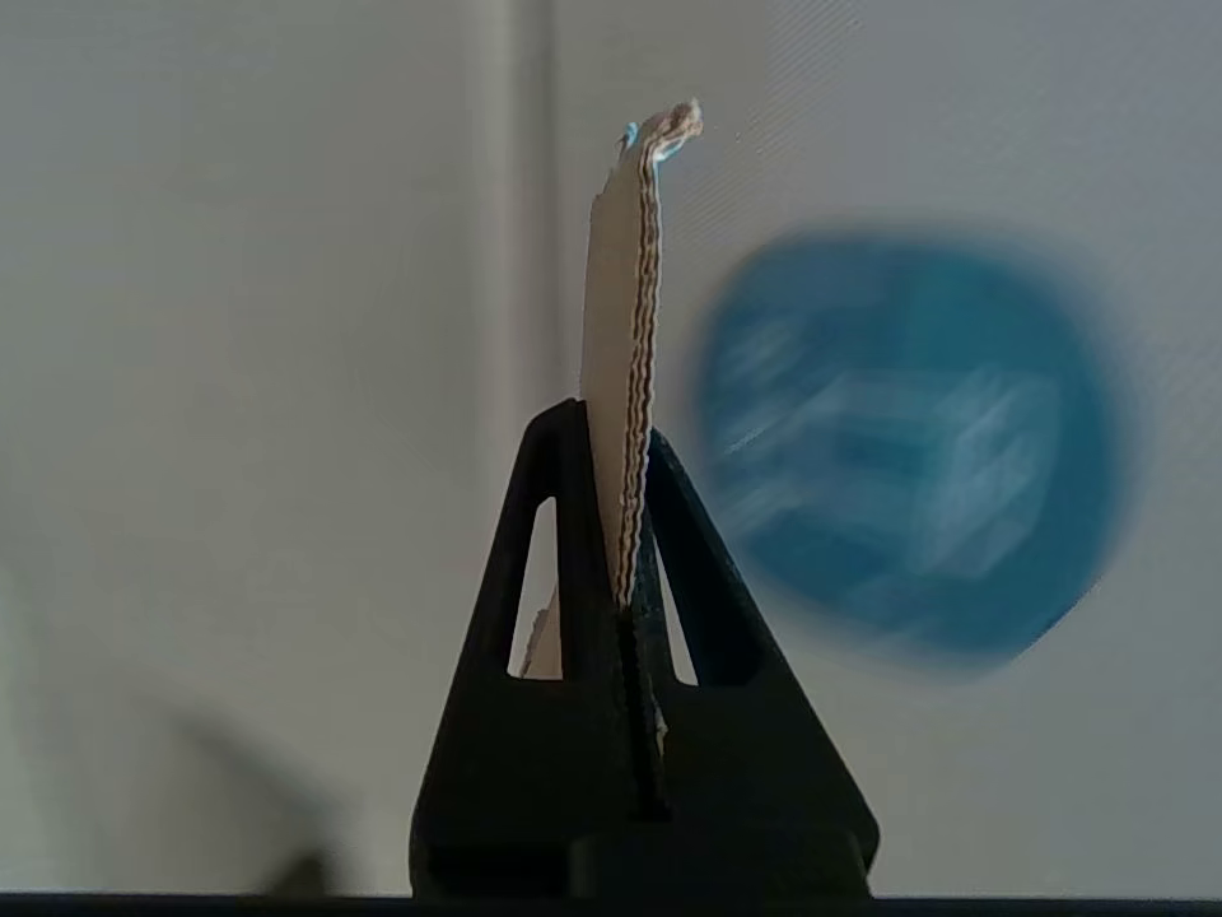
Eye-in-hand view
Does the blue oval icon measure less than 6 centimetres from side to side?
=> no
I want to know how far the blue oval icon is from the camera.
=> 17.8 centimetres
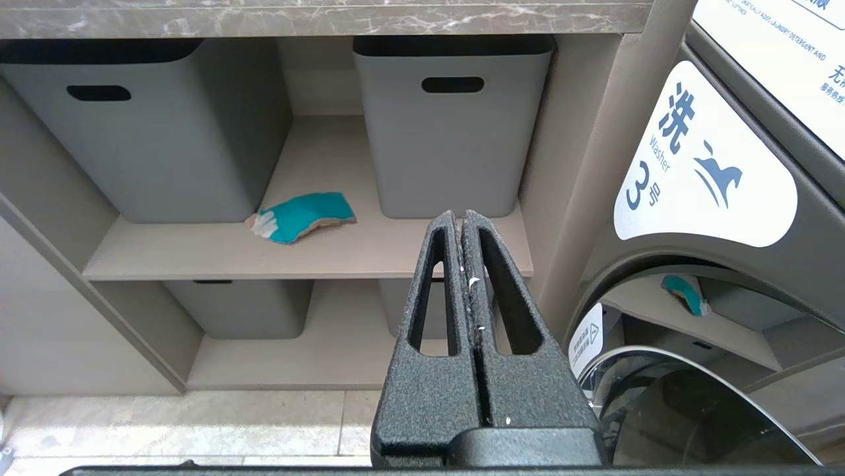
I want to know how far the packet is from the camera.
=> 73.1 centimetres
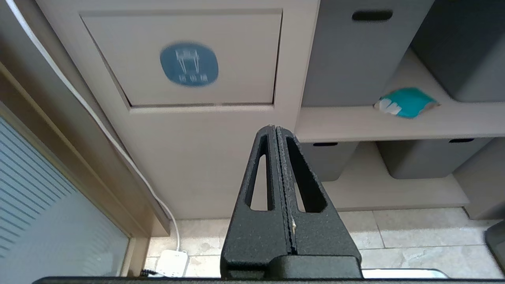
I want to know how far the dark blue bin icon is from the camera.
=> 46.0 centimetres
